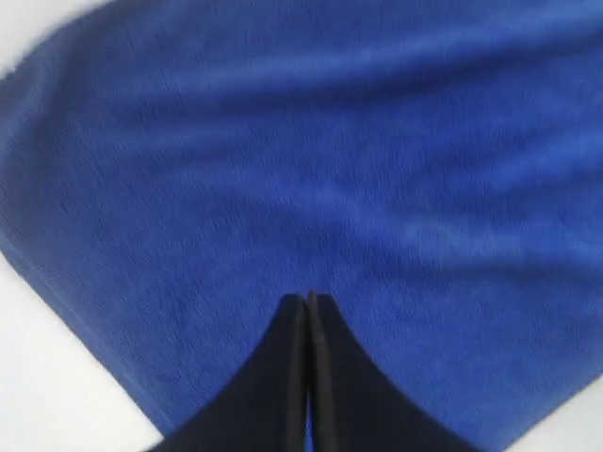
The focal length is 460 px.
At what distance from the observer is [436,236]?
217 millimetres

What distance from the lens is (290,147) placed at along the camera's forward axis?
20.8cm

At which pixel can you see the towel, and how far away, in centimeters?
(331, 169), 21.1 centimeters

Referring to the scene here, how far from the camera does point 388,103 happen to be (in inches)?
8.36

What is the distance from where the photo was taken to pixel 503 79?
0.719 feet

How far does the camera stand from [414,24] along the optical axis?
21.0 centimetres

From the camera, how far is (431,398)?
8.78 inches

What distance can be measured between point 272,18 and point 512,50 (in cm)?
11.1

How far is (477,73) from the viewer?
21.7 centimetres

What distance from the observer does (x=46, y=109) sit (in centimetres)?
19.3

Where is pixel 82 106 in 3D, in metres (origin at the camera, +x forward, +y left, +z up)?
(0.194, 0.090, 0.041)

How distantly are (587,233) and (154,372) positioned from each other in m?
0.213

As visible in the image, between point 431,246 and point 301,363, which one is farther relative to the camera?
point 431,246

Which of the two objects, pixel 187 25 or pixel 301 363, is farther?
pixel 187 25

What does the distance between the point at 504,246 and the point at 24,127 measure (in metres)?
0.218

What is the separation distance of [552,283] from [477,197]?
0.189 ft

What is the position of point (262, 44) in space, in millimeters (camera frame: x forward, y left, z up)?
(202, 16, 70)
